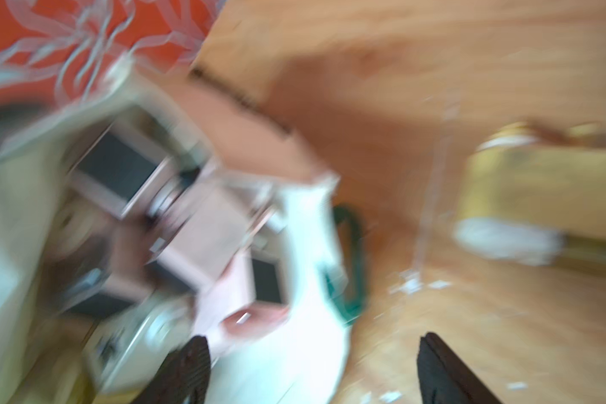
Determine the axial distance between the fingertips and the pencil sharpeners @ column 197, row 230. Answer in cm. Roughly 12.8 cm
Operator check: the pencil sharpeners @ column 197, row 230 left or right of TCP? Left
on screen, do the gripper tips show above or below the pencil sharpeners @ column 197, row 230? Below
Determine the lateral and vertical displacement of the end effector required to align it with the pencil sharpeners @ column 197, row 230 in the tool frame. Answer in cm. 9.6 cm left, 4.2 cm down
